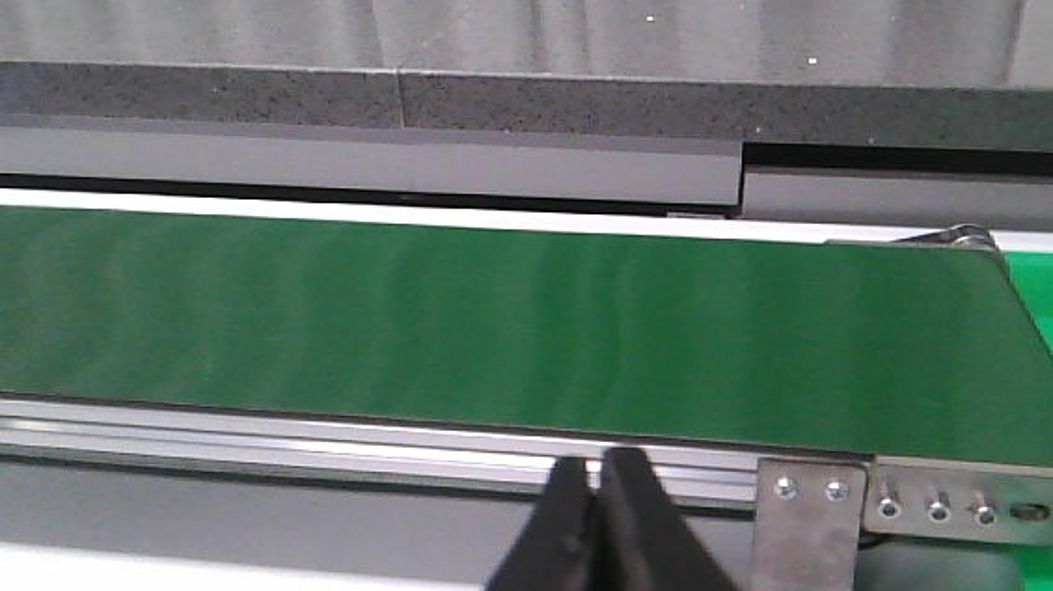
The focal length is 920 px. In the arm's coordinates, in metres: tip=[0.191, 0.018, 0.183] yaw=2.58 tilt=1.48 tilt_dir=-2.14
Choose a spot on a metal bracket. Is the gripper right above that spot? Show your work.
Metal bracket: at (809, 496)
Spot straight below the gripper: below the picture
Error right in the picture ≈ 0.068 m
Error up in the picture ≈ 0.144 m
Picture right, in the arm's axes = (cos(yaw), sin(yaw)) = (cos(2.58), sin(2.58)) = (-0.846, 0.533)
Picture up, in the arm's axes = (-sin(yaw), cos(yaw)) = (-0.533, -0.846)
Move = error right × picture right + error up × picture up = 0.068 × (-0.846, 0.533) + 0.144 × (-0.533, -0.846) = (-0.134, -0.086) m
New position = tip + move = (0.191, 0.018) + (-0.134, -0.086) = (0.057, -0.068) m
Distance to move = √((-0.134)² + (-0.086)²) = 0.159 m
Lined up (within 0.02 m)? 0.159 ≥ 0.02, so no
